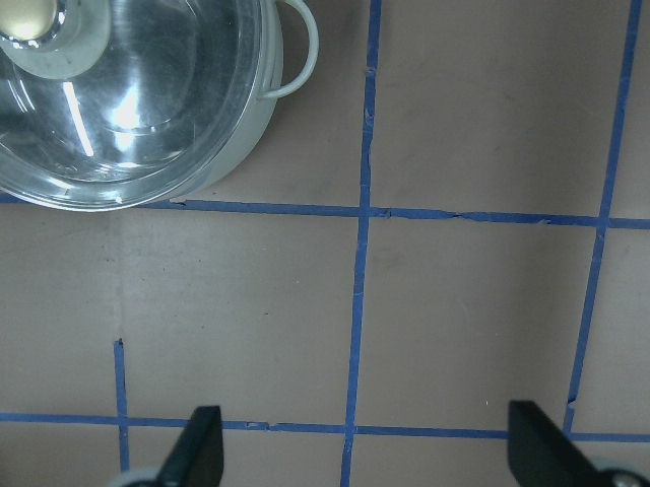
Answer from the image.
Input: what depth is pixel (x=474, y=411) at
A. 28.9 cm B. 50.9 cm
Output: B
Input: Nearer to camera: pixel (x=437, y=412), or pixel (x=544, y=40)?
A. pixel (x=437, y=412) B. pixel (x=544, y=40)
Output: B
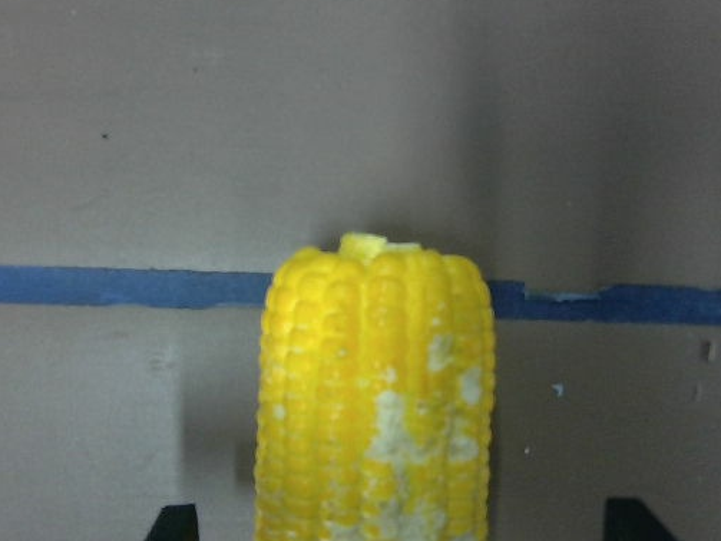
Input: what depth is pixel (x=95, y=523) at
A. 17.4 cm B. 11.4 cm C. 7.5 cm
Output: A
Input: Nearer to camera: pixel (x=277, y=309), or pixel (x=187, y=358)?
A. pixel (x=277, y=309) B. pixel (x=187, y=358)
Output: A
